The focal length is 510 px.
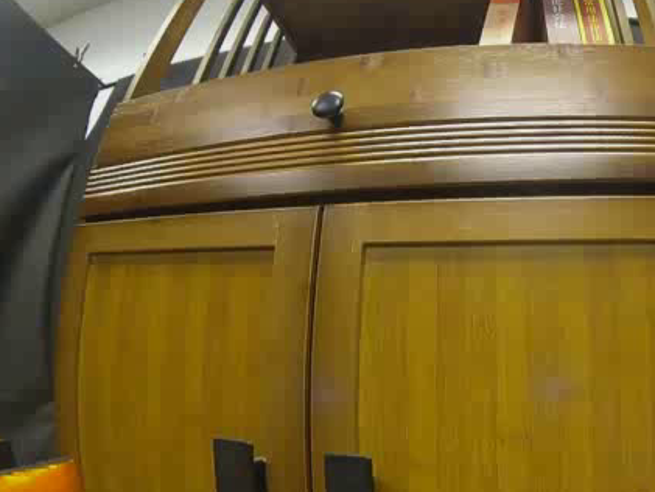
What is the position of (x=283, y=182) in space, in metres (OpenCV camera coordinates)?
(-0.037, -0.058, 0.409)

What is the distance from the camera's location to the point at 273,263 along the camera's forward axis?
0.39 metres

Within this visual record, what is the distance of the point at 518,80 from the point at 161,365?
1.308ft

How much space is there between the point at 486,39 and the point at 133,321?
544 mm

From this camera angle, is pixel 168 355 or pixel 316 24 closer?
pixel 168 355

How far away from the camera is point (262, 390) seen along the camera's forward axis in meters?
0.36

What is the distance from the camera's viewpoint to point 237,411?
0.36 metres

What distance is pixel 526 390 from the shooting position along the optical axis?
11.33 inches

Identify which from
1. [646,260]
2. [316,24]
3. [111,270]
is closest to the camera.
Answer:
[646,260]

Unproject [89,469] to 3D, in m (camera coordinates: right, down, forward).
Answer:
(-0.249, 0.224, 0.398)

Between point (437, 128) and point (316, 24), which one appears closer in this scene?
point (437, 128)

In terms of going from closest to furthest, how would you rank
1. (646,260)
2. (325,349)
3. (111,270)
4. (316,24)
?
(646,260) < (325,349) < (111,270) < (316,24)

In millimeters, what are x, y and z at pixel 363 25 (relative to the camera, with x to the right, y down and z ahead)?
(40, -485, 896)

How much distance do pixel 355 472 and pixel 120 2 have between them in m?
2.55

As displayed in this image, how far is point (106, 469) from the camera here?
39.1 centimetres

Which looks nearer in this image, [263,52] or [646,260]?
[646,260]

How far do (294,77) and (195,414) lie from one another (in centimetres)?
34.6

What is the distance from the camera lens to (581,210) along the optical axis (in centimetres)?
31.0

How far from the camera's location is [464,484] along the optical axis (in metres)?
0.28

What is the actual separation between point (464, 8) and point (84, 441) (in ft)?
3.00

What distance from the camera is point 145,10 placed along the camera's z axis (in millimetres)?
1862

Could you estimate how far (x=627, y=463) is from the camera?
244 mm

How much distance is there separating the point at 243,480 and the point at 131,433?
14.7 centimetres
